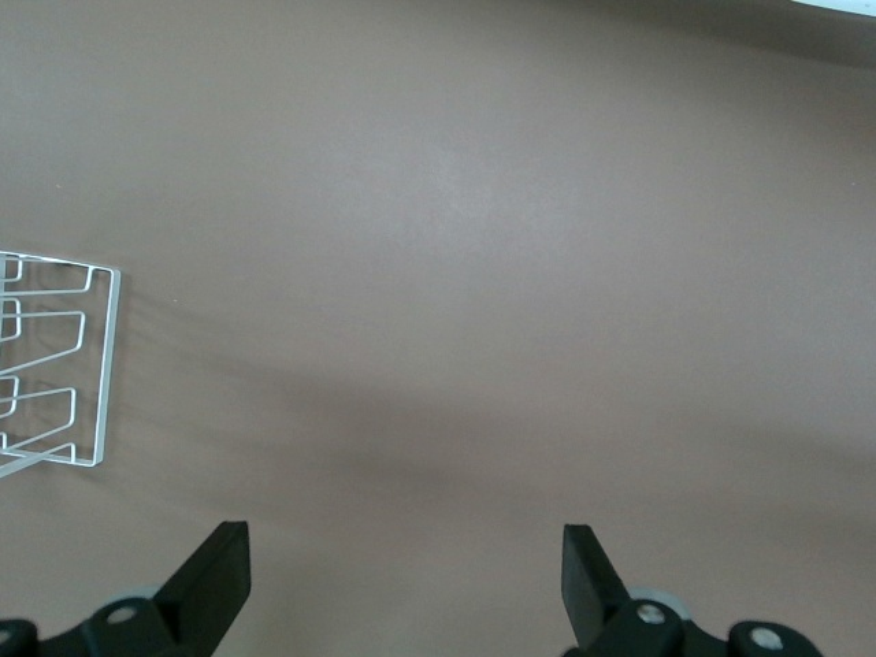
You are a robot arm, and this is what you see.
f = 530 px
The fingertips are 16.4 inches off the tabletop.
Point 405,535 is 0.0 inches above the tabletop.
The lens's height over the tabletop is 22.5 inches.
